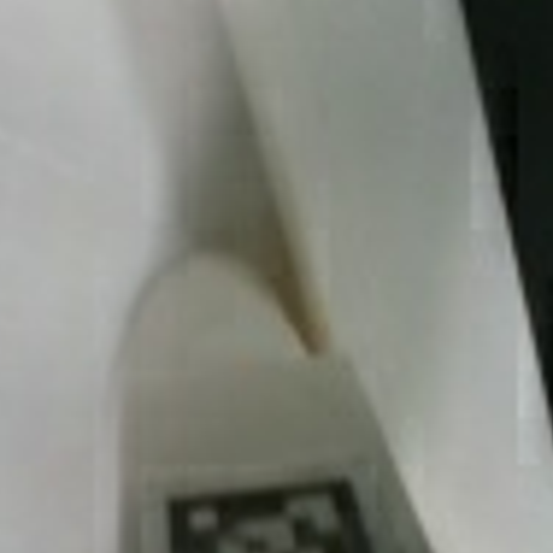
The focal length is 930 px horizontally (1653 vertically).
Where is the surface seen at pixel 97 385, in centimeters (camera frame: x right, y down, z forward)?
(-2.9, 1.0, 14.8)

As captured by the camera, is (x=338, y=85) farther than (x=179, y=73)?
No

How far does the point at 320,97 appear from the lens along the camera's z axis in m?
0.123

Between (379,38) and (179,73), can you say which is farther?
(179,73)

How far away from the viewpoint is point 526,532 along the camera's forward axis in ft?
0.461

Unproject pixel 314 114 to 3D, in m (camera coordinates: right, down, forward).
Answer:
(0.005, -0.012, 0.124)

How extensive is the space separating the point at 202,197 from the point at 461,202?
4.1cm

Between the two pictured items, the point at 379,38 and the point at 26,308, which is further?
the point at 26,308

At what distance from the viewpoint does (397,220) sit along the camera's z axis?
0.421 feet

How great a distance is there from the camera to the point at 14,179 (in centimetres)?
14.1

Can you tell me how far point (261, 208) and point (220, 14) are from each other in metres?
0.019

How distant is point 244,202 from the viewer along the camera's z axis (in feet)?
0.488

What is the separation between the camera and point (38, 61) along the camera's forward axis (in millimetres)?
139

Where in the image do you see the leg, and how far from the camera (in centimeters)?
[391, 126], 12.6 centimeters

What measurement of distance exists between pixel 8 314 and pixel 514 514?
0.260ft

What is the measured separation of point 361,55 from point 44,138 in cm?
5.0

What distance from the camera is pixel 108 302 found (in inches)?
5.78

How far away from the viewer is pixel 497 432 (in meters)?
0.137
